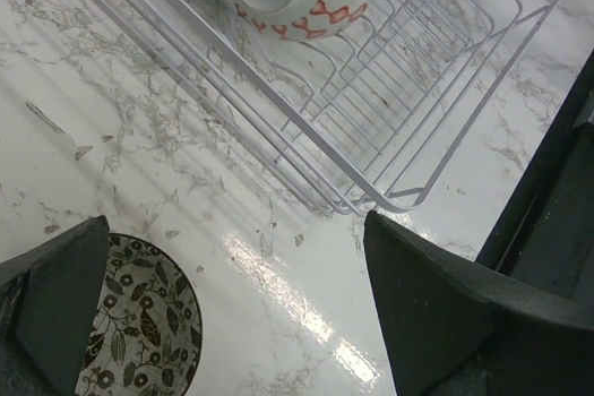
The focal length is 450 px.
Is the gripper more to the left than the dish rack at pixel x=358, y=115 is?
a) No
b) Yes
b
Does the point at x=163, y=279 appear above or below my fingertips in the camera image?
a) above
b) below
b
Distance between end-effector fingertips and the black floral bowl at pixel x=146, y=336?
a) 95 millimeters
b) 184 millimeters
b
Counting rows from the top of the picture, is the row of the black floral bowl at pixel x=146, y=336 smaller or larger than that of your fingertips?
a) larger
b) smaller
a
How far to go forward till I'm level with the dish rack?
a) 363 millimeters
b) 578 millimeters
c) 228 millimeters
c
